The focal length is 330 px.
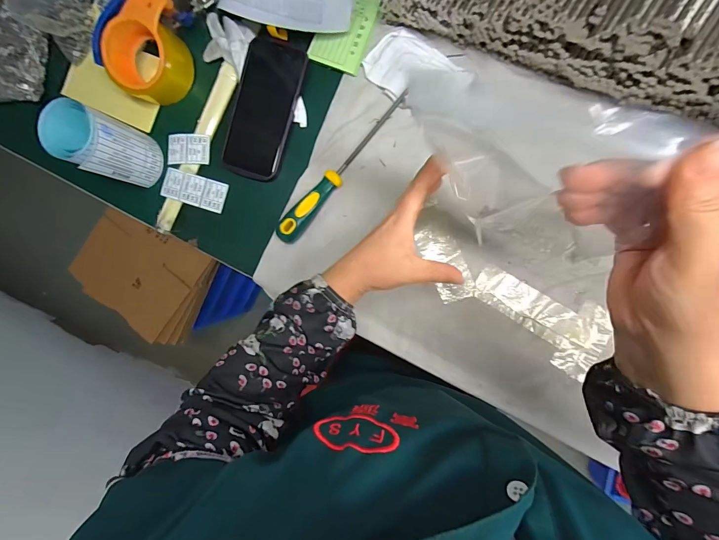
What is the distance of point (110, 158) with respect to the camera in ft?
1.29

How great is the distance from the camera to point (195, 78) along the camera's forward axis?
0.46 m

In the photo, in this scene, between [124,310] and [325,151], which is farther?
[124,310]

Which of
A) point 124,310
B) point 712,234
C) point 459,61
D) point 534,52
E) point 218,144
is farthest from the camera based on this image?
point 124,310

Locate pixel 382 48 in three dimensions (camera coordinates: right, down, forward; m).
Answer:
(0.029, -0.275, 0.415)

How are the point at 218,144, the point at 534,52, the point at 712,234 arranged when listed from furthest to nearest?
the point at 218,144, the point at 534,52, the point at 712,234

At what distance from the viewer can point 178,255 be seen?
766 millimetres

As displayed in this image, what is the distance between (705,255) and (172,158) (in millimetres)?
543

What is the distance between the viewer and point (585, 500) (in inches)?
6.96

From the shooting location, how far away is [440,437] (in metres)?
0.20

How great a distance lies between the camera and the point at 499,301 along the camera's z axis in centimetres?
41.2

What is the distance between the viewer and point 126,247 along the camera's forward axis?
2.436ft

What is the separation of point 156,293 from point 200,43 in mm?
553

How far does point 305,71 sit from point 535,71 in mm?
281

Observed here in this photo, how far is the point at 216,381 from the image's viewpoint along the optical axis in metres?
0.28

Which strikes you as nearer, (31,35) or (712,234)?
(712,234)

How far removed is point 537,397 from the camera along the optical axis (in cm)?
40.0

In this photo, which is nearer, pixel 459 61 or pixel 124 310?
pixel 459 61

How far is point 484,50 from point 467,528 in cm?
47.5

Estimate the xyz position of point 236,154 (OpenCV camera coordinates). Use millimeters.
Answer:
(-162, -152, 440)

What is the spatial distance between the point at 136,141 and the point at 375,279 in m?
0.37

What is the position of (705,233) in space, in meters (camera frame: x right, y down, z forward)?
(0.150, -0.016, 0.144)

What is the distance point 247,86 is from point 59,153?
23.1 cm
